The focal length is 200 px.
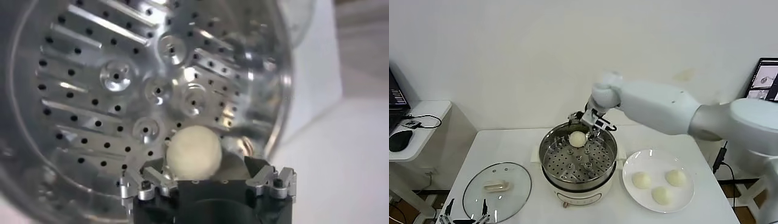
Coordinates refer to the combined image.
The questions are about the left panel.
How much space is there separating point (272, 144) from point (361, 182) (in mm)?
304

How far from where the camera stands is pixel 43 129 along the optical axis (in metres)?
0.203

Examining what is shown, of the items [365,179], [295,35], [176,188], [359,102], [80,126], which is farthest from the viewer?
[359,102]

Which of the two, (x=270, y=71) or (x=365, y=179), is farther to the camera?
(x=365, y=179)

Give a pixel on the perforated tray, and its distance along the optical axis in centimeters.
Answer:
[122, 91], 23.0 centimeters

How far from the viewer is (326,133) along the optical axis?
0.556 m

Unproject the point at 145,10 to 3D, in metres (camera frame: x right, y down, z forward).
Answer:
(-0.057, -0.118, 0.224)

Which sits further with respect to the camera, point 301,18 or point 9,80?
point 301,18

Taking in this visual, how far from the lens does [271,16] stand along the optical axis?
22.7 centimetres

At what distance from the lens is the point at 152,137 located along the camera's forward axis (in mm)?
251

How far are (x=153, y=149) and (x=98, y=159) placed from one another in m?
0.065

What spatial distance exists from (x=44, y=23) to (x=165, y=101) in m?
0.141

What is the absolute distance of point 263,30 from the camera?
0.245 meters

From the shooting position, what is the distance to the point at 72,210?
7.36 inches

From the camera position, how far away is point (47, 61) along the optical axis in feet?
0.637

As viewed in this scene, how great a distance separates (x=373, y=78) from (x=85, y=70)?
2.872 ft

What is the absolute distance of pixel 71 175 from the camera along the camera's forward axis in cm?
21.9

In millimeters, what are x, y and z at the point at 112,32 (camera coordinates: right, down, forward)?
(-90, -89, 214)
